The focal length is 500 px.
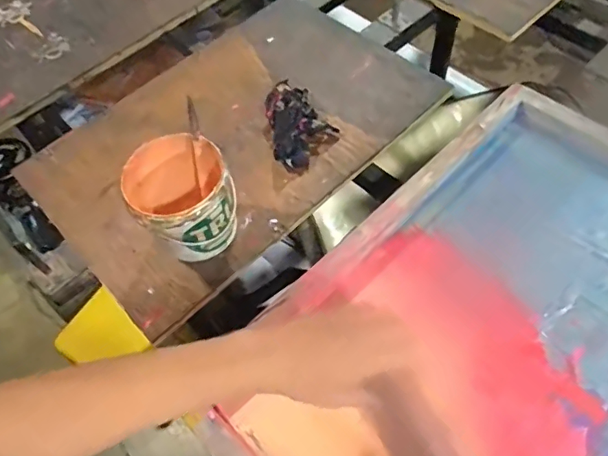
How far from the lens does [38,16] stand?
1051mm

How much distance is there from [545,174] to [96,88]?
156.9cm

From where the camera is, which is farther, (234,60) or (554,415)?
(234,60)

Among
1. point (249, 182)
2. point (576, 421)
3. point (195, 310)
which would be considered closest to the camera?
point (576, 421)

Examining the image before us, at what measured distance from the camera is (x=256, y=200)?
2.361 ft

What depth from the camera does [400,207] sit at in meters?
0.658

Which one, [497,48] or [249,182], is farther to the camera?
[497,48]

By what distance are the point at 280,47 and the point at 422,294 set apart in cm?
55.9

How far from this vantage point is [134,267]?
70.0cm

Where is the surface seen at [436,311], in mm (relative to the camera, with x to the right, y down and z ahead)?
(162, 102, 610)

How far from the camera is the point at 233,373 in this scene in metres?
0.399

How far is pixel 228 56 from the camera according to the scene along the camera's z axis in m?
0.888

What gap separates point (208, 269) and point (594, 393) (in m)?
0.482

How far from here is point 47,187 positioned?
2.365 ft

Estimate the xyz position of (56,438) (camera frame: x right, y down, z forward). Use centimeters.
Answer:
(-17.3, 14.8, 35.2)

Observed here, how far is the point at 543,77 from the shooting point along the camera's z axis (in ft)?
7.026

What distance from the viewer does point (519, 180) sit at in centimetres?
70.2

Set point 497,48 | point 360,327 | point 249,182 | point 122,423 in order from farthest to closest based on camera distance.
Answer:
point 497,48 > point 249,182 > point 360,327 > point 122,423

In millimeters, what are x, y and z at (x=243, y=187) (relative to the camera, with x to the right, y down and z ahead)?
(-91, -60, 752)

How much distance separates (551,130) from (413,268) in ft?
0.983

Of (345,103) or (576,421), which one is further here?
(345,103)

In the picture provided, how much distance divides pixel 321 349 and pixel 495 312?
0.289 m

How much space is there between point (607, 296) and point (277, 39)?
27.14 inches
